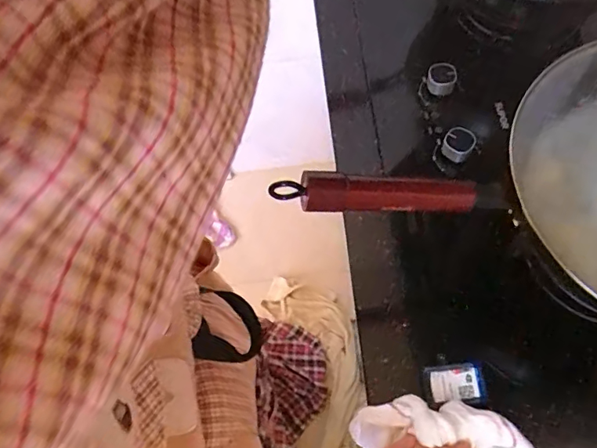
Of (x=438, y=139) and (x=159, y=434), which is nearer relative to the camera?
(x=159, y=434)

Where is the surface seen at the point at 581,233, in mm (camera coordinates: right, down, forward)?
(287, 10, 475)

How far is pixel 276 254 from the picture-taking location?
142.2 cm

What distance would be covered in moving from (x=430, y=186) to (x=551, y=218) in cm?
14.4

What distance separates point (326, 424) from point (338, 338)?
226 millimetres

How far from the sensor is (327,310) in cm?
132.0

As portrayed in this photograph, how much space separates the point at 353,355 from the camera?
4.125 feet

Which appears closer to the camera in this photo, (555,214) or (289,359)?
(555,214)

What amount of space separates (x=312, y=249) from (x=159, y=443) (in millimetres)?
1103

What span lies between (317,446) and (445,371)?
86.5 cm

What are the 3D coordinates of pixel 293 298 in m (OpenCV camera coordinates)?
(-0.012, 0.207, 1.344)

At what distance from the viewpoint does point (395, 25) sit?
2.442 ft

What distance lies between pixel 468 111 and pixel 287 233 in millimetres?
784

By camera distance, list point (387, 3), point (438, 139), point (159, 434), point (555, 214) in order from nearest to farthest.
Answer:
point (159, 434) → point (555, 214) → point (438, 139) → point (387, 3)

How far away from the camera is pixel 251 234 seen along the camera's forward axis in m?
1.452

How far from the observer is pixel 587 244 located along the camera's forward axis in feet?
1.547

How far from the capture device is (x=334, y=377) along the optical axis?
127.2 cm

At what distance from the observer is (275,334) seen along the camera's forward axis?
1.269 meters

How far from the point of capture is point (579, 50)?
51.3 centimetres

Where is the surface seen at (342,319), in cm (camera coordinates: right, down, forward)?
(12.0, 25.9, 130.4)

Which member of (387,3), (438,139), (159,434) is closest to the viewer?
(159,434)

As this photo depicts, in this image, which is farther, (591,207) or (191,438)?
(591,207)

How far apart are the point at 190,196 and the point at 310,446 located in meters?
1.328
